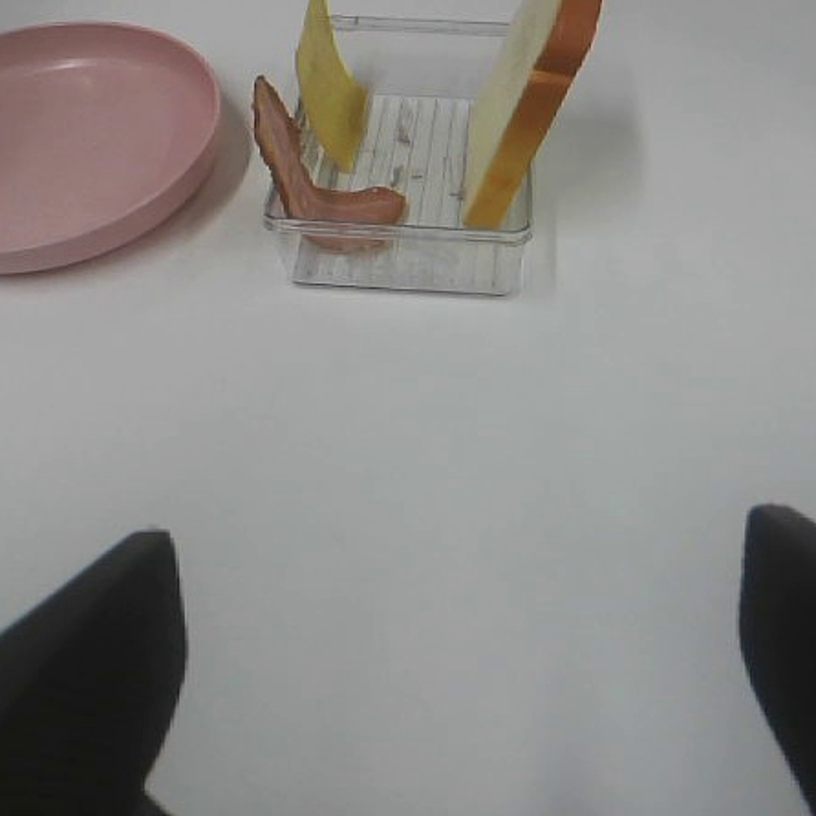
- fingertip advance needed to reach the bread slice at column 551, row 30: 34.4 cm.
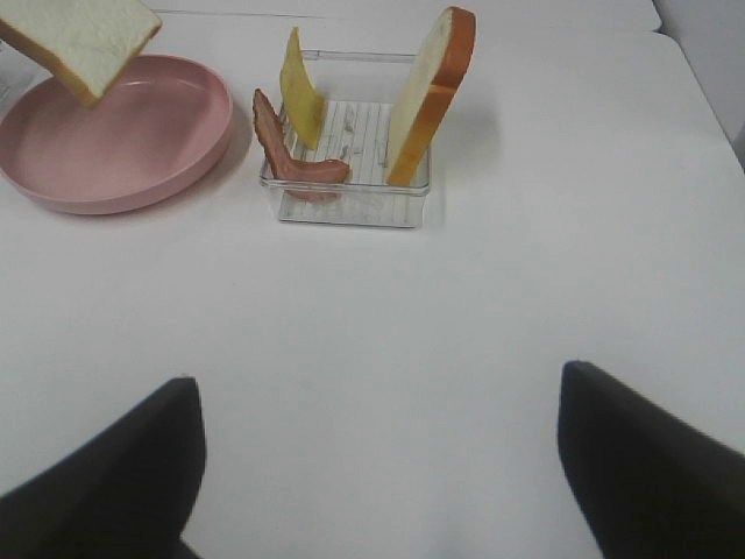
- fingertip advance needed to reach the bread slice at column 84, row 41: 36.4 cm.
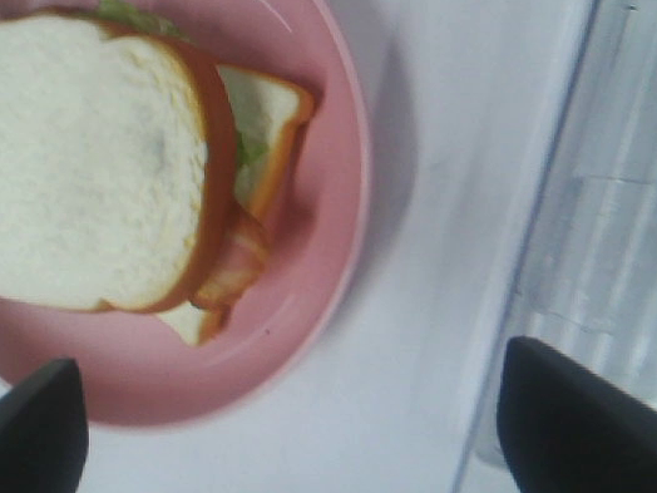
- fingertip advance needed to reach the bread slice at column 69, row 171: 10.4 cm.
